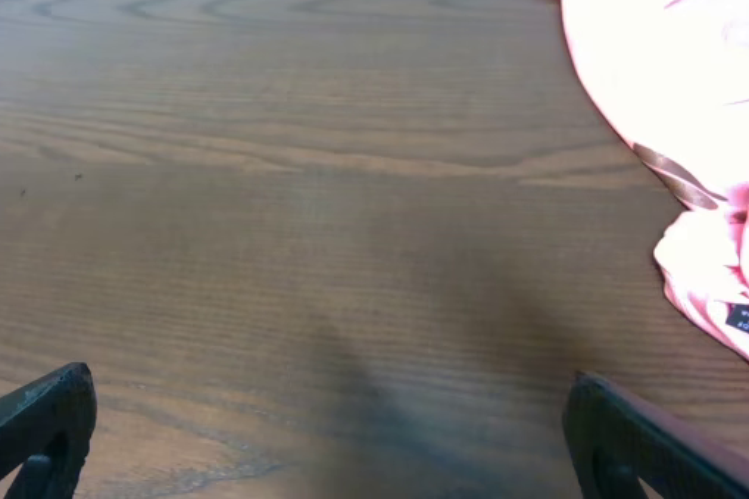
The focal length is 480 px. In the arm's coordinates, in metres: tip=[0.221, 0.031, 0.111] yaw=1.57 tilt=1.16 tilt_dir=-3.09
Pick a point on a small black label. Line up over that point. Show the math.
Small black label: pixel (743, 317)
Going straight down, the gripper lands: below the image
Offset right in the image: about 0.176 m
Offset up in the image: about 0.080 m
Image right, in the arm's axes = (cos(yaw), sin(yaw)) = (cos(1.57), sin(1.57)) = (0.001, 1.000)
Image up, in the arm's axes = (-sin(yaw), cos(yaw)) = (-1.000, 0.001)
Move = offset right * image right + offset up * image up = 0.176 * (0.001, 1.000) + 0.080 * (-1.000, 0.001) = (-0.080, 0.176) m
Goal = tip + move = (0.221, 0.031) + (-0.080, 0.176) = (0.141, 0.207) m
Length of the move = sqrt((-0.080)^2 + 0.176^2) = 0.193 m
Lined up before moving (within 0.02 m)? 0.193 >= 0.02, so no
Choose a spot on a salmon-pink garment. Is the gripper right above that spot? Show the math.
Salmon-pink garment: pixel (684, 36)
Going straight down, the gripper lands: below the image
Offset right in the image: about 0.268 m
Offset up in the image: about 0.331 m
Image right, in the arm's axes = (cos(yaw), sin(yaw)) = (cos(1.57), sin(1.57)) = (0.001, 1.000)
Image up, in the arm's axes = (-sin(yaw), cos(yaw)) = (-1.000, 0.001)
Move = offset right * image right + offset up * image up = 0.268 * (0.001, 1.000) + 0.331 * (-1.000, 0.001) = (-0.331, 0.268) m
Goal = tip + move = (0.221, 0.031) + (-0.331, 0.268) = (-0.110, 0.299) m
Length of the move = sqrt((-0.331)^2 + 0.268^2) = 0.426 m
Lined up (within 0.02 m)? 0.426 >= 0.02, so no
